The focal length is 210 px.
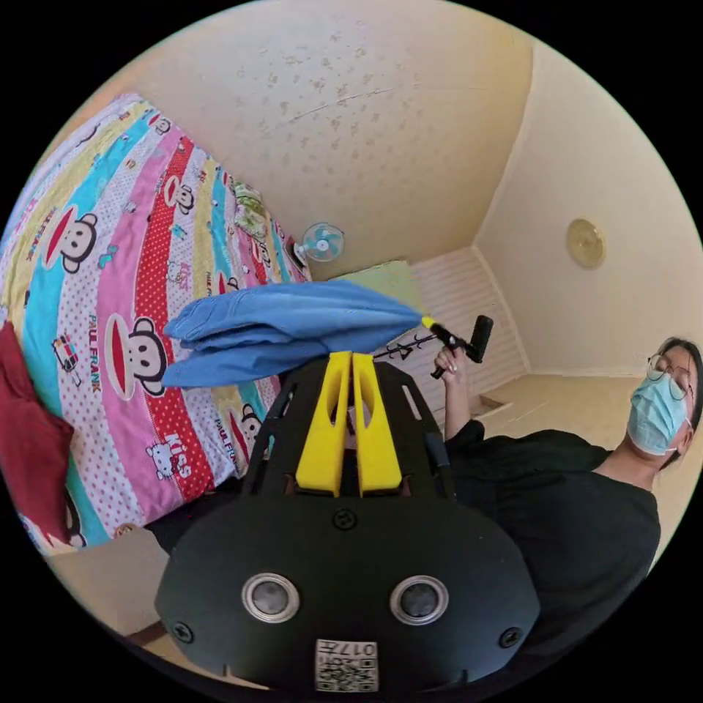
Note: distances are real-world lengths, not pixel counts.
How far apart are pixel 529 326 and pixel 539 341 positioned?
25.7 cm

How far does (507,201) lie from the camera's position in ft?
4.959

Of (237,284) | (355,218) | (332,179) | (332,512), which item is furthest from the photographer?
(355,218)

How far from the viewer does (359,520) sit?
0.151ft

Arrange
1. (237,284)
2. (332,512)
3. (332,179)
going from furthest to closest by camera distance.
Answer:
(332,179), (237,284), (332,512)

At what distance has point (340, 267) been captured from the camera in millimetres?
2482

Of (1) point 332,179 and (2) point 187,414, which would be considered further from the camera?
(1) point 332,179

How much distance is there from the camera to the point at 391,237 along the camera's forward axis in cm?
215.9

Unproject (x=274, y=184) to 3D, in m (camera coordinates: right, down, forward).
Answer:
(-0.560, -1.234, 1.087)

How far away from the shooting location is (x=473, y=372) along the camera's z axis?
2678 mm

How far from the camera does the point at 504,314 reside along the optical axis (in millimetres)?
2614

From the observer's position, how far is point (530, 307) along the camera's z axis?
6.693ft

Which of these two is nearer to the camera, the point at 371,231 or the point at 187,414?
the point at 187,414

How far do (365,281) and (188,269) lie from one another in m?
2.289

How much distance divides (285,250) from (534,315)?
294.9 cm

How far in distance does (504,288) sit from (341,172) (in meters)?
2.680

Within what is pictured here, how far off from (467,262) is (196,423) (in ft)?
11.731

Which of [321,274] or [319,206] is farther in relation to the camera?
[321,274]

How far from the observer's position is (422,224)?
202.6 centimetres

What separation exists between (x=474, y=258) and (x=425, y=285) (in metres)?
0.995

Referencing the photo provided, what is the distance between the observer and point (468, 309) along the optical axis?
8.913ft

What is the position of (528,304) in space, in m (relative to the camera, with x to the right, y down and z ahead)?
(2.273, -0.703, 2.061)

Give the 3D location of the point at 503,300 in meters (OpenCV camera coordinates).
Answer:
(2.305, -0.888, 2.618)
